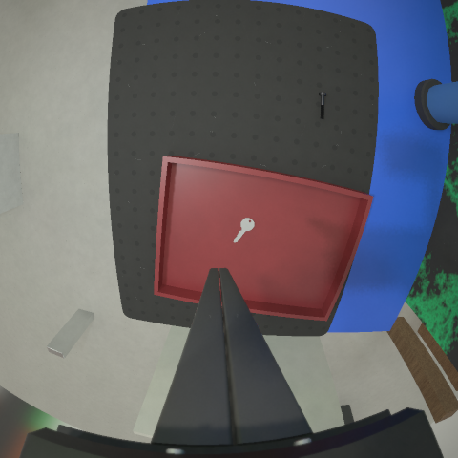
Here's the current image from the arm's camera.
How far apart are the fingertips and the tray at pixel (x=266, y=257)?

~25.4 centimetres

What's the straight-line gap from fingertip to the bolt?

~29.5 centimetres

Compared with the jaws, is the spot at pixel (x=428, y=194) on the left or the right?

right

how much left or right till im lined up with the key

5.4 centimetres right

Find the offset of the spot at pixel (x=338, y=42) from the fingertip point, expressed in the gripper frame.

19.6 centimetres right, 22.8 centimetres up, 23.4 centimetres forward

